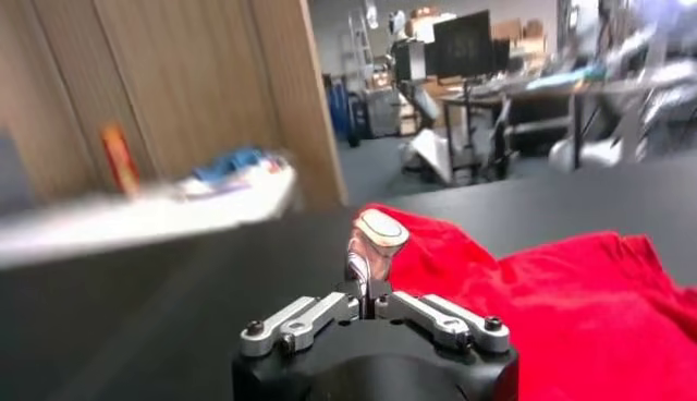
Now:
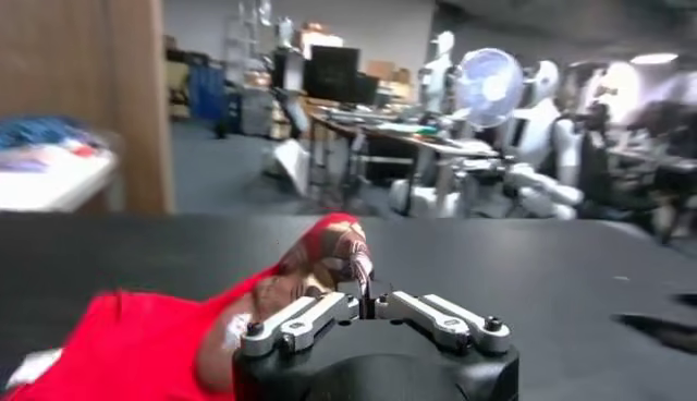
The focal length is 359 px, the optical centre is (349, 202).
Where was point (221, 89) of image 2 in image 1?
[346, 101]
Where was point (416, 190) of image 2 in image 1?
[586, 148]
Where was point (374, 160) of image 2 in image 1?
[517, 131]
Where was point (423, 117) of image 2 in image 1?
[575, 63]
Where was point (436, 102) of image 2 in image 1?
[592, 39]
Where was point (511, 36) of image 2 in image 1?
out of view
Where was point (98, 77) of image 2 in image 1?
[264, 108]
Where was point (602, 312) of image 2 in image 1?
out of view
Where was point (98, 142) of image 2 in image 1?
[281, 159]
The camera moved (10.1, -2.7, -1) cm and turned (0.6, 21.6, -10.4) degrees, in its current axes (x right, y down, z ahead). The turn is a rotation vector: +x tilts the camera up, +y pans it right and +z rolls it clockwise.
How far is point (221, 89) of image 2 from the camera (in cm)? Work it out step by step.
Same point in image 1: (346, 101)
Lens distortion: small
With the camera's turn undone = (346, 101) rotated by (-0.6, -21.6, 10.4) degrees = (225, 87)
Parallax in x = 225 - 221 = 4 px, too small to triangulate
Depth by eye ≈ 708.2 cm
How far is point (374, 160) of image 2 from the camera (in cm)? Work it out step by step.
Same point in image 1: (517, 131)
Lens distortion: small
With the camera's turn undone = (517, 131) rotated by (-0.6, -21.6, 10.4) degrees = (380, 158)
Parallax in x = 380 - 374 = 6 px, too small to triangulate
Depth by eye ≈ 417.6 cm
